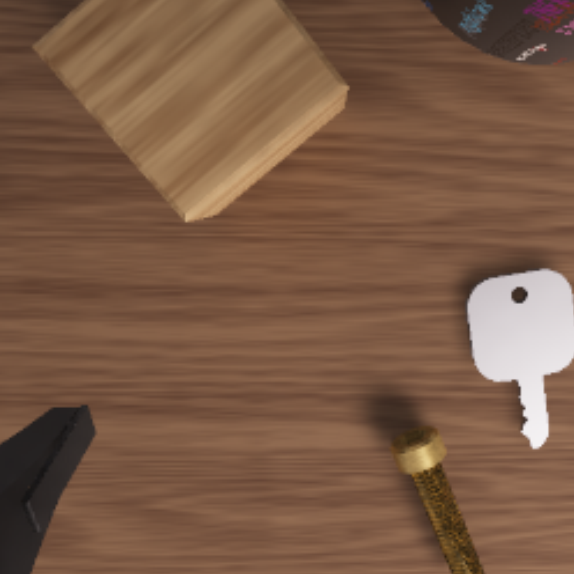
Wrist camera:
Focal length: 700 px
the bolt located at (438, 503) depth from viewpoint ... 16 cm
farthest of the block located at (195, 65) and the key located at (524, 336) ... the key
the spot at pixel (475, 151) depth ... 16 cm
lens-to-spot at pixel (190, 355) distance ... 17 cm
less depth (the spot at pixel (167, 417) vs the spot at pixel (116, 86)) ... the spot at pixel (116, 86)
